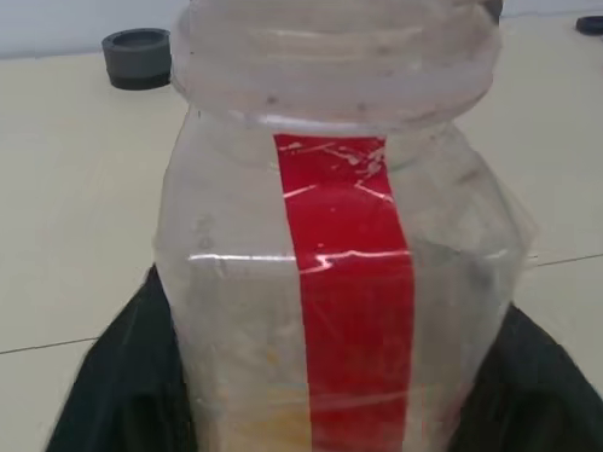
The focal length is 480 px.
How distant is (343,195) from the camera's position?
6.5 centimetres

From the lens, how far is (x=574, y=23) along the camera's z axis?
0.564m

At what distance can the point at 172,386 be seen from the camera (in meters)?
0.061

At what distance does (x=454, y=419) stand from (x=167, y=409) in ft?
0.130

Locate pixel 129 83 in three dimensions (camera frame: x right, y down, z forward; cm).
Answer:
(-15.1, -12.5, 40.8)

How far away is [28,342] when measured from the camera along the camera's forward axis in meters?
0.197

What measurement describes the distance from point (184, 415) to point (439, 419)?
35mm

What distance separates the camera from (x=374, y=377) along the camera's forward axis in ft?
0.204

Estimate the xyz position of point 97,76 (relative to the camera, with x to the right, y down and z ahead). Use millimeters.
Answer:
(-195, -143, 439)

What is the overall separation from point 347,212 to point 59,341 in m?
0.181

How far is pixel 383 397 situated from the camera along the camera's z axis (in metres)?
0.064

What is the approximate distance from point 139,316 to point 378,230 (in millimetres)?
36

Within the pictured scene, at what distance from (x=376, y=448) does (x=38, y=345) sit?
179 millimetres

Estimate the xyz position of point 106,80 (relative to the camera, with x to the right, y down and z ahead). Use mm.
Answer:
(-181, -136, 430)

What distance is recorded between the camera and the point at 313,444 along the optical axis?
0.221 ft

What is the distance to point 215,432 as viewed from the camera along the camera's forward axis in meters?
0.069

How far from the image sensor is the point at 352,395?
0.207 feet
